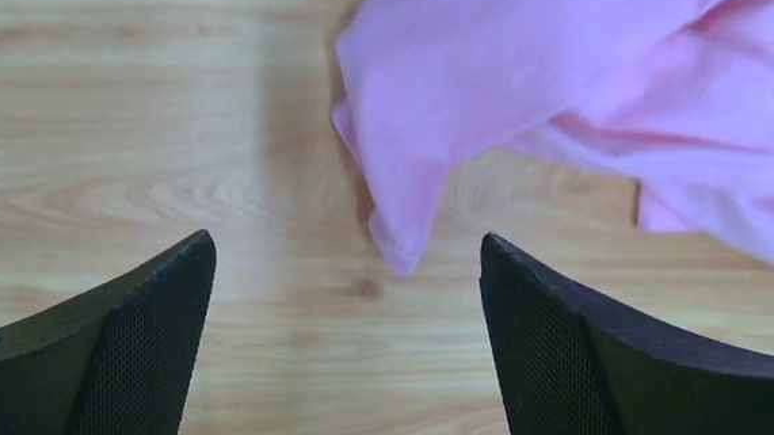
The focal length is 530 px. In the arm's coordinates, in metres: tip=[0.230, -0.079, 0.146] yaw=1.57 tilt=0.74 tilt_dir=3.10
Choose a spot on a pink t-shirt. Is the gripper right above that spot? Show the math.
Pink t-shirt: pixel (556, 54)
Spot straight below the gripper: (336, 187)
Error right in the image ≈ 0.096 m
Error up in the image ≈ 0.065 m
Image right, in the arm's axes = (cos(yaw), sin(yaw)) = (cos(1.57), sin(1.57)) = (0.001, 1.000)
Image up, in the arm's axes = (-sin(yaw), cos(yaw)) = (-1.000, 0.001)
Move = error right * image right + error up * image up = 0.096 * (0.001, 1.000) + 0.065 * (-1.000, 0.001) = (-0.065, 0.096) m
New position = tip + move = (0.230, -0.079) + (-0.065, 0.096) = (0.165, 0.017) m
Length of the move = sqrt((-0.065)^2 + 0.096^2) = 0.116 m
Lined up (within 0.02 m)? 0.116 >= 0.02, so no
